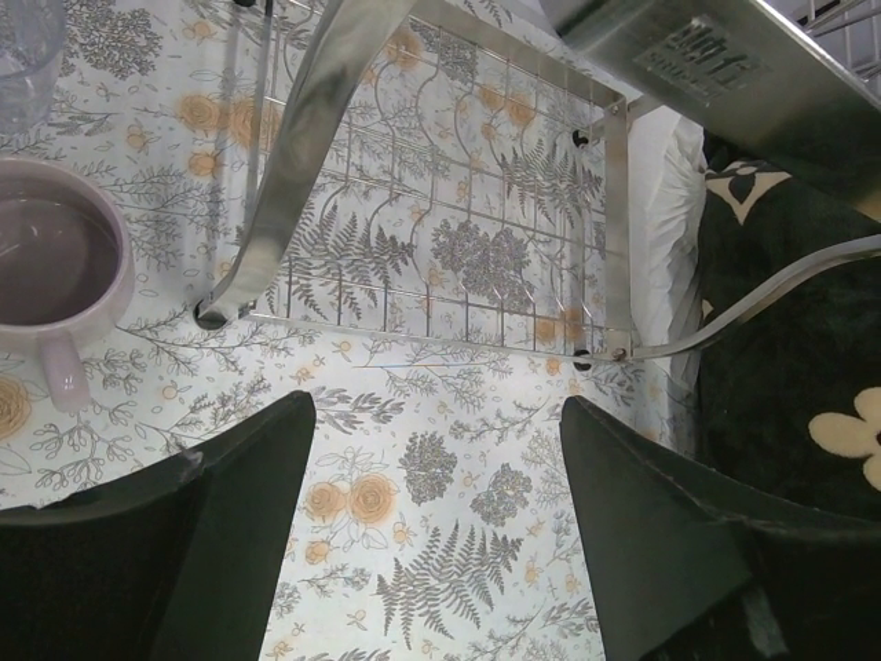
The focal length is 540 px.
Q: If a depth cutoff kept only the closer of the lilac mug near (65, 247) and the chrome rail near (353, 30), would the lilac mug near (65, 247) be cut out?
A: yes
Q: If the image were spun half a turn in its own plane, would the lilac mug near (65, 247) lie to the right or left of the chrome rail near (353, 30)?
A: right
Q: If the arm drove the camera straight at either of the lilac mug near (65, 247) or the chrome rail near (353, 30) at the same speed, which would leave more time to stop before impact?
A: the lilac mug
